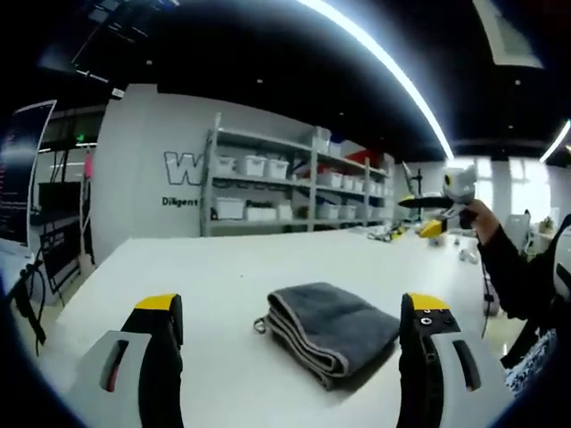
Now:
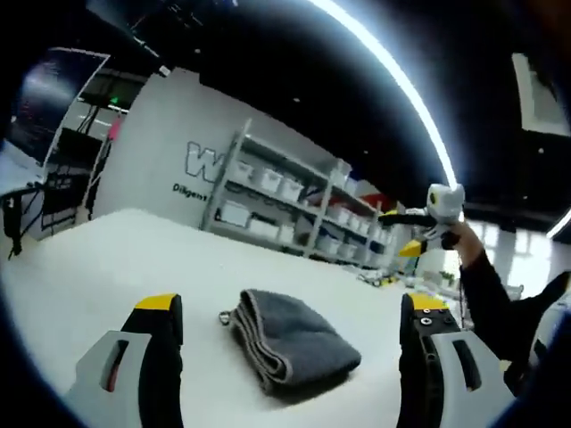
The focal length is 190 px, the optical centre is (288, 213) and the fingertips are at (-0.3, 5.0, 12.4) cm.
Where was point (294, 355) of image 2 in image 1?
[342, 345]
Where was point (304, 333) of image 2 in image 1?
[342, 317]
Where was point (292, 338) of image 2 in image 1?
[333, 327]
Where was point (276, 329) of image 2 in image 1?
[315, 324]
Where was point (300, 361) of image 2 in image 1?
[350, 350]
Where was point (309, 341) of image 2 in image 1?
[350, 325]
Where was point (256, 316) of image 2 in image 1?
[292, 317]
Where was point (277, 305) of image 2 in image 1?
[307, 298]
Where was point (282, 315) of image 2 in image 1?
[314, 306]
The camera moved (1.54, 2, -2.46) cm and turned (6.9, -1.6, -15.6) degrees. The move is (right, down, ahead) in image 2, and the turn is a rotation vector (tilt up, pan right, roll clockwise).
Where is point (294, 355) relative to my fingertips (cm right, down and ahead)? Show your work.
Match in image 1: (342, 345)
Lens distortion: too large to triangulate
Estimated depth ~ 18.7 cm
Right of the camera ~ 0.7 cm
Down from the camera ~ 17.6 cm
Offset = (right, down, depth) - fingertips = (0.7, 17.6, 18.7) - (-0.3, 5.0, 12.4) = (1.0, 12.6, 6.3) cm
Is that point where the fingertips would close? no
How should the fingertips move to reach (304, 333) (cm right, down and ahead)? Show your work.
Match in image 1: (342, 317)
Lens distortion: significant, but it mostly cancels in the depth
Without the rotation = (342, 317) rotated by (-6.9, 1.6, 15.6) degrees = (316, 362)
Disparity in y = 362 - 333 = 29 px
Pixels from centre = 362 - 213 = 149 px
Depth = (focal length * move down - pixels from centre * move ahead) / disparity = (190 * 2 - 149 * (-2.46)) / 29 = (380 - (-366.54)) / 29 = 746.54 / 29 = 25.7 cm
Right of the camera ~ 2.6 cm
Down from the camera ~ 18.9 cm
Offset = (right, down, depth) - fingertips = (2.6, 18.9, 25.7) - (-0.3, 5.0, 12.4) = (2.9, 13.9, 13.3) cm
Is that point where the fingertips would close? no
